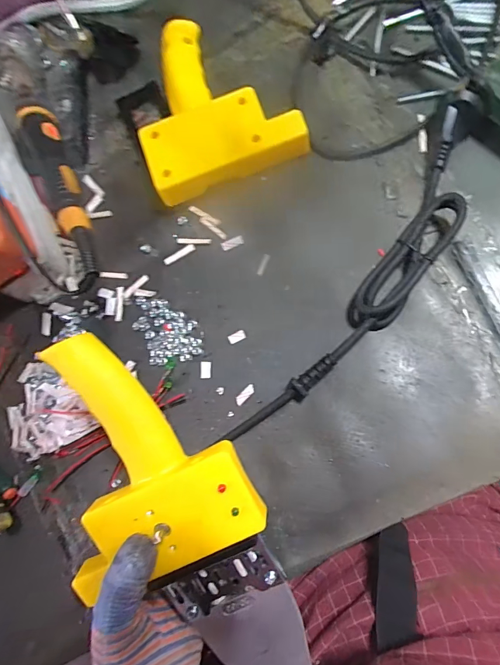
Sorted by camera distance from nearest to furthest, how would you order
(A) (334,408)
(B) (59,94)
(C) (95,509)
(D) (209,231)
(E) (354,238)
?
(C) (95,509), (A) (334,408), (E) (354,238), (D) (209,231), (B) (59,94)

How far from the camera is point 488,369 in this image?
10.36 inches

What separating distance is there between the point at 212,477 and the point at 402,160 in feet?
0.932

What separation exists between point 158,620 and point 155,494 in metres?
0.098

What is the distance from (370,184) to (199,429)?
24.2 cm

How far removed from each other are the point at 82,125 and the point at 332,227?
25.9 cm

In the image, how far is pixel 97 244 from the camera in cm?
37.6

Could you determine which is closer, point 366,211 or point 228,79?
point 366,211

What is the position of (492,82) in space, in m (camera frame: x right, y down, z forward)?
(0.175, -0.173, 0.289)

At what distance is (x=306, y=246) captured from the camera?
32.7 cm

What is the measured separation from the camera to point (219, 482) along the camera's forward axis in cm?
22.3

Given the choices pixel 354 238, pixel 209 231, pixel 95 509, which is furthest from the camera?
pixel 209 231

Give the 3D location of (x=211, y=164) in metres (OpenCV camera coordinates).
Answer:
(-0.026, -0.128, 0.341)

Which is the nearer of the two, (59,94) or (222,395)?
(222,395)

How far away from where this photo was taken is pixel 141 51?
0.423 m

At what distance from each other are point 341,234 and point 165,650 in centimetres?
32.3

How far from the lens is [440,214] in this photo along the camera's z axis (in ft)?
0.988

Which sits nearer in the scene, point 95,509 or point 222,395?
point 95,509

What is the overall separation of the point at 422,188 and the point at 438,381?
0.503ft

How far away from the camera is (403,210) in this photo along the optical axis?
0.310 meters

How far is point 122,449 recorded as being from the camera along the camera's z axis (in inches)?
9.37

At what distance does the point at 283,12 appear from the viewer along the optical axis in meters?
0.389

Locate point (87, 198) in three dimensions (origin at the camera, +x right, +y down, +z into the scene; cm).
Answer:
(-14.0, -11.2, 38.8)
